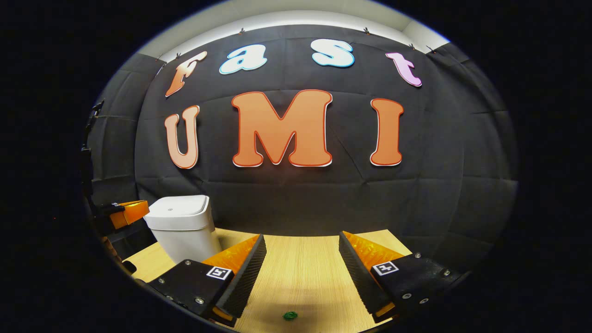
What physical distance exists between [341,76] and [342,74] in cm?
1.7

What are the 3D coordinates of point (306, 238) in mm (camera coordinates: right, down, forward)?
(41, 327, 559)

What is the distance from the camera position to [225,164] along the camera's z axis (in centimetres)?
53.4

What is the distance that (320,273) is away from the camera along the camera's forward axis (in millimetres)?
343

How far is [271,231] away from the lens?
1.906 feet

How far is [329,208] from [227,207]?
0.424 metres

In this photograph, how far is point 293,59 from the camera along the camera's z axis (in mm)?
455

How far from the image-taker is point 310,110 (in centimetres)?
48.3

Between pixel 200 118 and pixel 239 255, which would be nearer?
pixel 239 255

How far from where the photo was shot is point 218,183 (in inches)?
21.62

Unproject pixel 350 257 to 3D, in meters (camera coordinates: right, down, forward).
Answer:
(0.043, 0.079, 0.094)

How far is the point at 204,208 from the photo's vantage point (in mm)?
342

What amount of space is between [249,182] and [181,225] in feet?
1.029

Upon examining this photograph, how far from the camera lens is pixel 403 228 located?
56.1 cm

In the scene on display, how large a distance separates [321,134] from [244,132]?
0.276 metres

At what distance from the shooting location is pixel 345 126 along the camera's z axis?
0.492 metres

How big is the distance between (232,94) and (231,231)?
68.1 centimetres

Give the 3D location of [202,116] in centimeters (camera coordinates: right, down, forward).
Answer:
(-40.3, -26.3, 50.2)

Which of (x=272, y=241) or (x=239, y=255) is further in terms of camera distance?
(x=272, y=241)

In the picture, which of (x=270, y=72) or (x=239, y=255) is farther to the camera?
(x=270, y=72)

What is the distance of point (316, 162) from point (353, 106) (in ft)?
0.927
